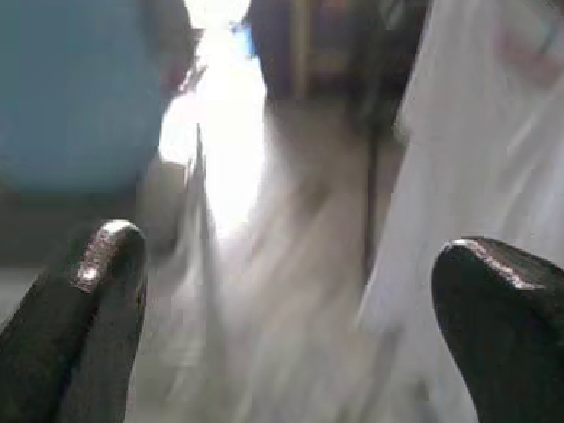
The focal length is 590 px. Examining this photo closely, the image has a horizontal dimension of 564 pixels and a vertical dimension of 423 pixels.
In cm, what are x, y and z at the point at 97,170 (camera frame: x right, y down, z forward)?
(-27.3, -6.1, 87.3)

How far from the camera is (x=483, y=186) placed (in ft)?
2.45

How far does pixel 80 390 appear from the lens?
6.5 cm

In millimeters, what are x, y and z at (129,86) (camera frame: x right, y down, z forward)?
(-220, -182, 853)

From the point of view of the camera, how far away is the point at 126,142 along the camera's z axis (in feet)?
2.85

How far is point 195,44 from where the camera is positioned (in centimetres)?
89.7

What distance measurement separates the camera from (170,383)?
108.9cm

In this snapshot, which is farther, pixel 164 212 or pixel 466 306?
pixel 164 212

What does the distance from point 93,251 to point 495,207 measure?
2.265 ft

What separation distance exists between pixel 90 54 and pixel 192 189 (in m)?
0.24

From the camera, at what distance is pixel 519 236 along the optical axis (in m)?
0.66

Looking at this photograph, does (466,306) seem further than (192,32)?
No

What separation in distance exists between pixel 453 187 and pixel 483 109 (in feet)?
0.45

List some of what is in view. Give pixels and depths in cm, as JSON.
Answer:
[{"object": "white garment", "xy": [499, 174], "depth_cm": 70.2}]

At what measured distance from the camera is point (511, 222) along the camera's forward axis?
0.68m

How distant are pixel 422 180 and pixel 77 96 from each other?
0.53 metres

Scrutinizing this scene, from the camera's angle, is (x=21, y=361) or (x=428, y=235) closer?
(x=21, y=361)

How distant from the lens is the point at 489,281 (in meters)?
0.09
